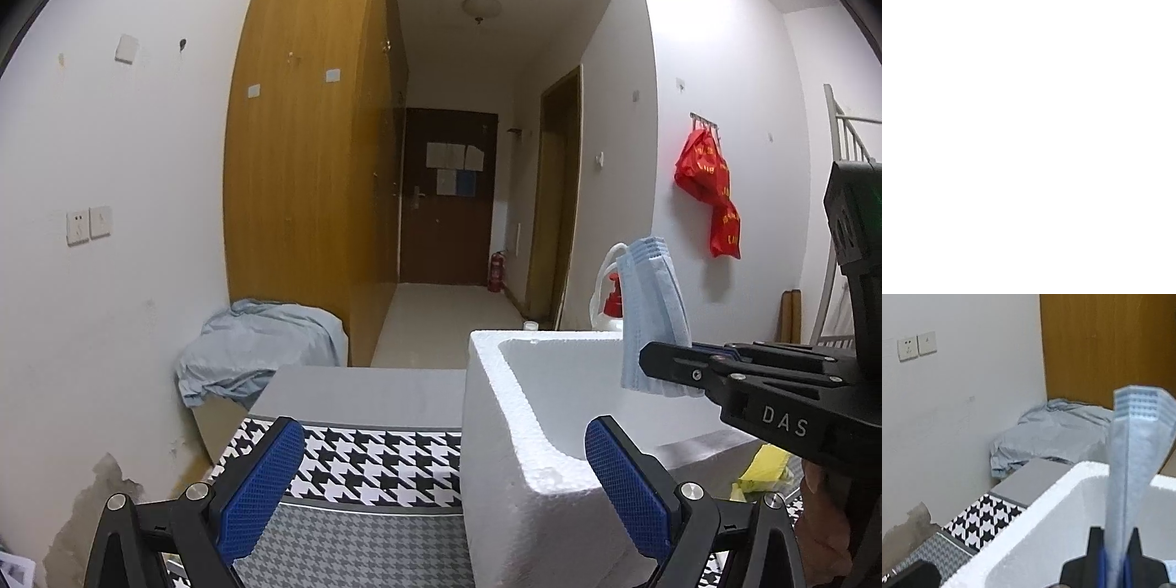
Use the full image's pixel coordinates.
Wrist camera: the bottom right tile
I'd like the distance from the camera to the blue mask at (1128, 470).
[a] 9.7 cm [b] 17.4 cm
[a]

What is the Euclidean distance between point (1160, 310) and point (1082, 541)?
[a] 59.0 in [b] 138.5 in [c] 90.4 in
[a]

